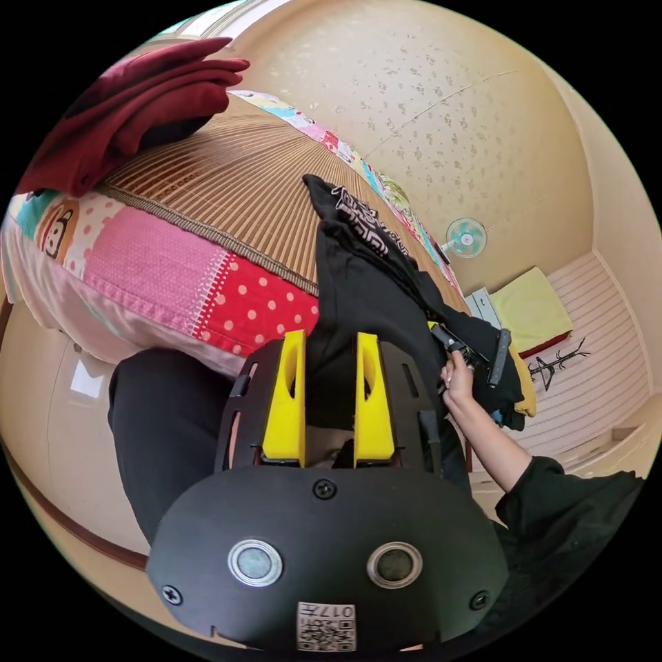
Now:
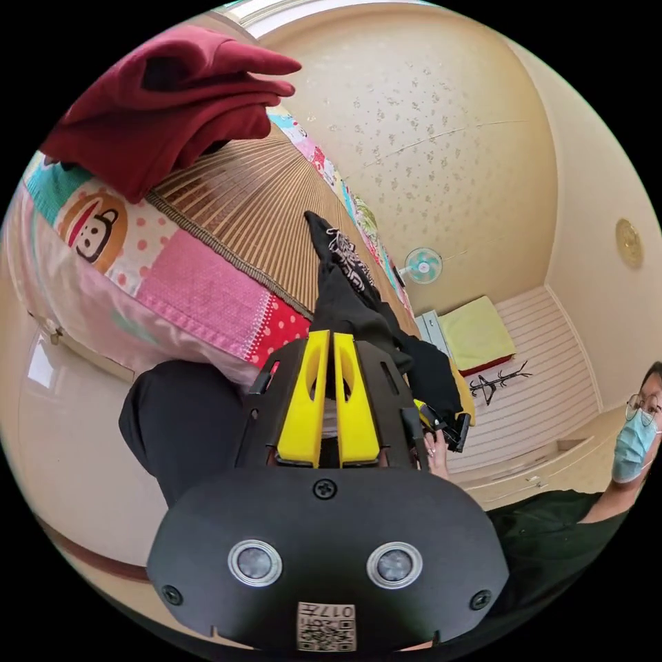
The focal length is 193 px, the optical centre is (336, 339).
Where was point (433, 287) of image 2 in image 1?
[480, 261]
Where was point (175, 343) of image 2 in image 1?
[125, 324]
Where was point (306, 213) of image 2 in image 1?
[304, 177]
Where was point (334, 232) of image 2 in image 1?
[339, 190]
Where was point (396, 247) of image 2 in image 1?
[434, 222]
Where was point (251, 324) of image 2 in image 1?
[195, 291]
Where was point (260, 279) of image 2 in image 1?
[214, 238]
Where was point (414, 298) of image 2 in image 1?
[461, 276]
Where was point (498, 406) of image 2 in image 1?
[556, 391]
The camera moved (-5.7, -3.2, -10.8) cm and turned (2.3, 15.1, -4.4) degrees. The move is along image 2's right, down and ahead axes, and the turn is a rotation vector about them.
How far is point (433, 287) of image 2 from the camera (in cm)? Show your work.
Match in image 1: (480, 261)
Lens distortion: too large to triangulate
Depth by eye ≈ 263.8 cm
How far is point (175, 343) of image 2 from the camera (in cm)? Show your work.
Match in image 1: (125, 324)
Lens distortion: too large to triangulate
Depth by eye ≈ 17.4 cm
